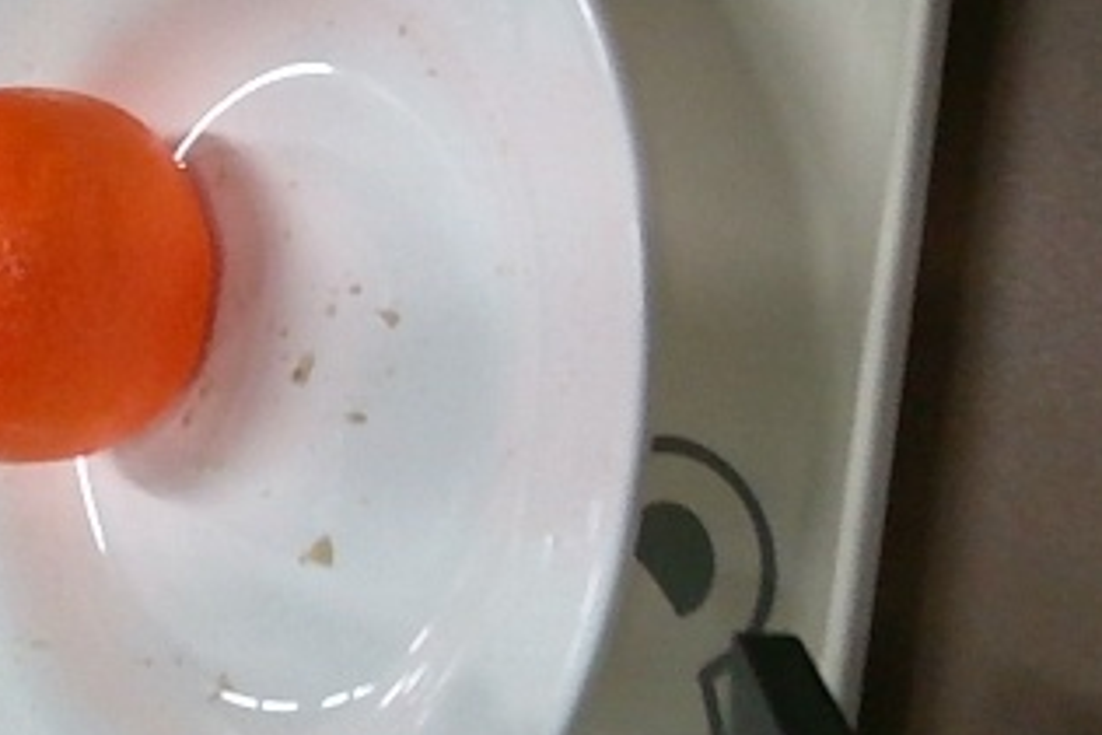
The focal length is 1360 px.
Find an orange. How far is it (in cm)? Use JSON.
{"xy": [40, 236], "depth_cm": 24.8}
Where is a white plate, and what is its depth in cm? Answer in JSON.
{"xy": [264, 656], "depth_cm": 25.5}
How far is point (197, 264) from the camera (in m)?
0.271
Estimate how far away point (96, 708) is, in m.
0.266
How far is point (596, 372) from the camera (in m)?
0.180
